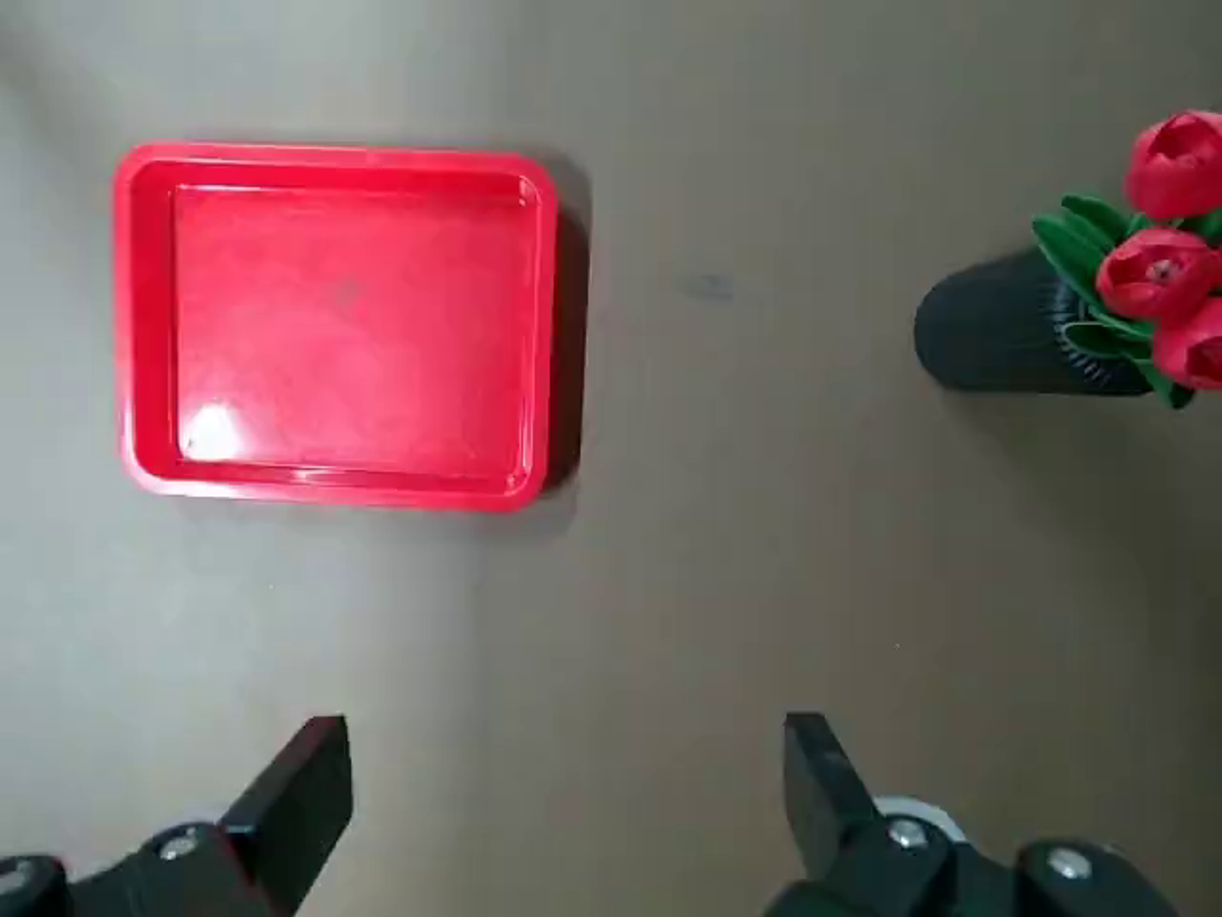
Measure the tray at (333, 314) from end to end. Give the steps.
Real span: about 32.9 cm
Opposite edges: (117, 316), (550, 334)
Apparent span = sqrt((550 - 117)^2 + (334 - 316)^2) = 433 px
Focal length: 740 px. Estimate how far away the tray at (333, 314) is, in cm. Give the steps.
Depth = focal length * real span / apparent span = 740 * 32.9 / 433 = 56.2 cm
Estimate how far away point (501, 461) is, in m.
0.586
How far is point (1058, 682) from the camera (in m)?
0.595
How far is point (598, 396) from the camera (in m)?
0.582
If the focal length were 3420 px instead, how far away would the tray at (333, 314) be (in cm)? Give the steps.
Depth = focal length * real span / apparent span = 3420 * 32.9 / 433 = 259.9 cm
